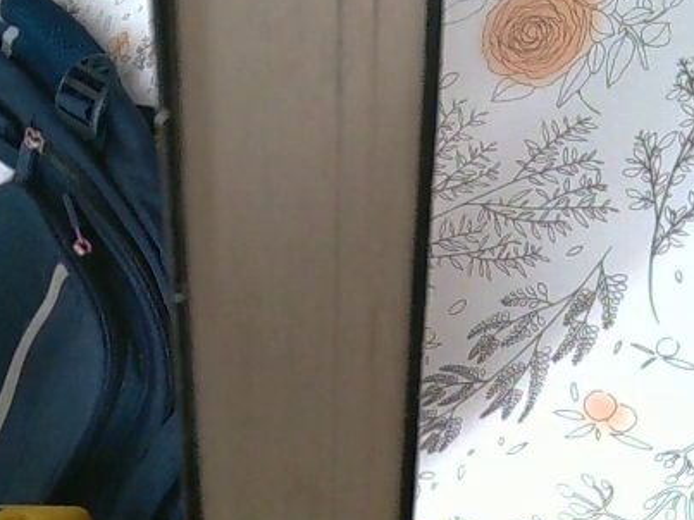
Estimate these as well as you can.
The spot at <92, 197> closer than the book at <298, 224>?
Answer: no
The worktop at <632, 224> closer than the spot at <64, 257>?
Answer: yes
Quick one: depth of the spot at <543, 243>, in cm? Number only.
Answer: 25.1
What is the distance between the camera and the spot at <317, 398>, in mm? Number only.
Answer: 50
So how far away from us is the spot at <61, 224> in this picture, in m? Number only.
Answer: 0.301
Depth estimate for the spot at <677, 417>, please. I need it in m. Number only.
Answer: 0.226
